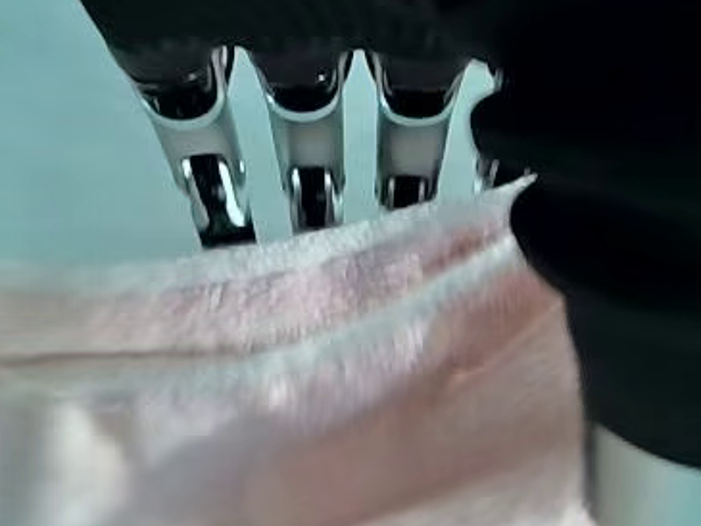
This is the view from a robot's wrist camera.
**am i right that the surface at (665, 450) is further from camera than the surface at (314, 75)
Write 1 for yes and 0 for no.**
0

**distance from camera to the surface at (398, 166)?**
Roughly 150 millimetres.

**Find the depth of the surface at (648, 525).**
I'd say 66 millimetres.

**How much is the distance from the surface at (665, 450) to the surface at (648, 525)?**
~13 millimetres

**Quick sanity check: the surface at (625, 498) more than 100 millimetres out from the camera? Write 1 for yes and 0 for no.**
0

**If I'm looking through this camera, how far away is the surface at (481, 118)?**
Roughly 68 millimetres.

